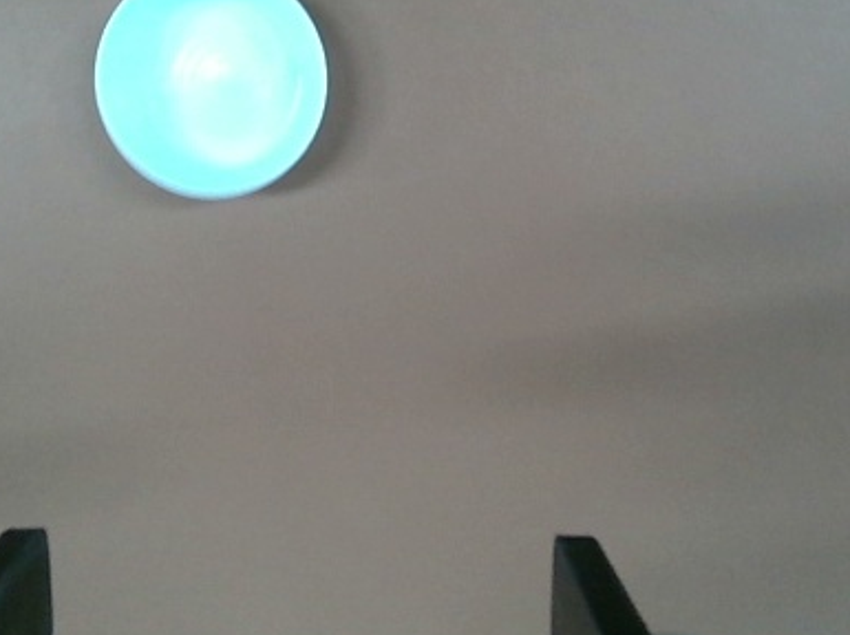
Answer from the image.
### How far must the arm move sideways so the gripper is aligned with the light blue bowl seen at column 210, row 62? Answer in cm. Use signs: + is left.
7

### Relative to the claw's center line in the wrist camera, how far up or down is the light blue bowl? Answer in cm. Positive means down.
-12

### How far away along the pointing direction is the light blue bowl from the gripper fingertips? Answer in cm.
32

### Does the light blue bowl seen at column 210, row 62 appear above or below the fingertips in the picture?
above

